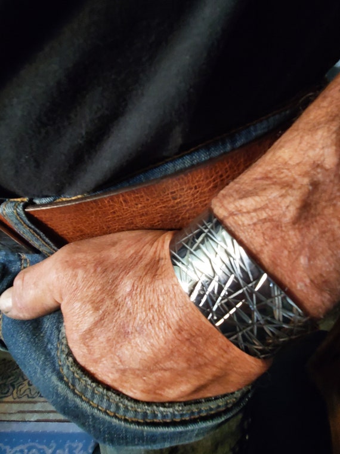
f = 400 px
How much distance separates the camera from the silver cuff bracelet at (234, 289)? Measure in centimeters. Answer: 16.5 centimeters.
